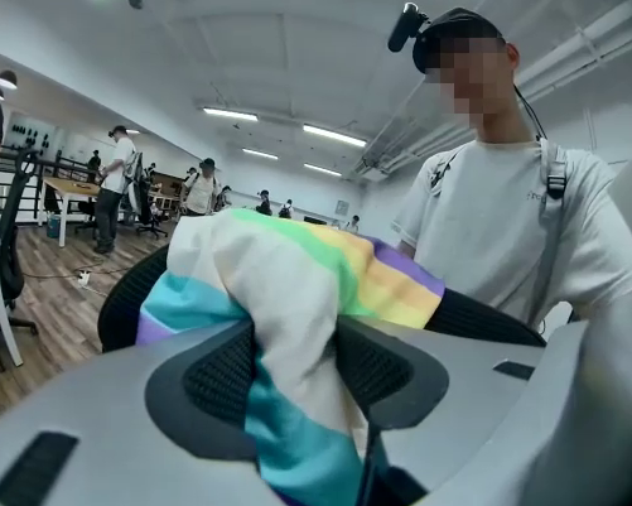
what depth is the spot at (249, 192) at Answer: 545.7 cm
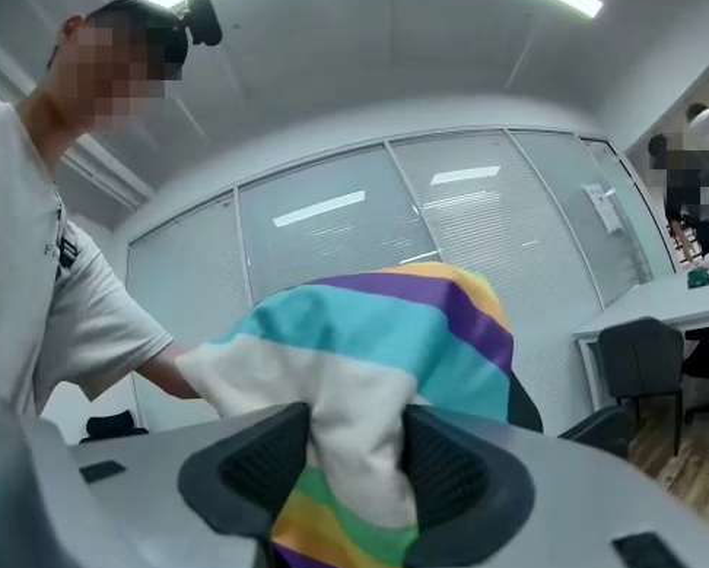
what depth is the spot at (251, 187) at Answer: 134.2 cm
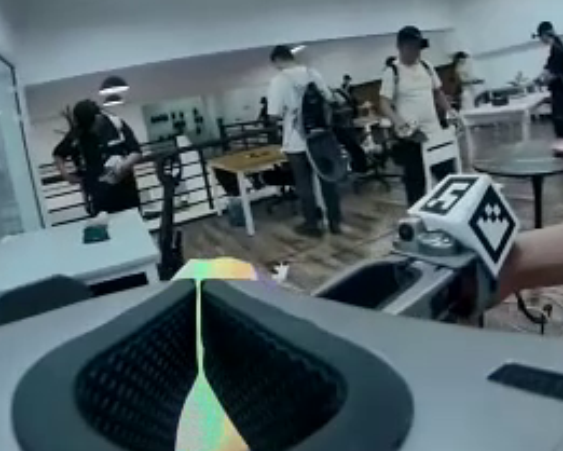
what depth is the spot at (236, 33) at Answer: 372.9 cm
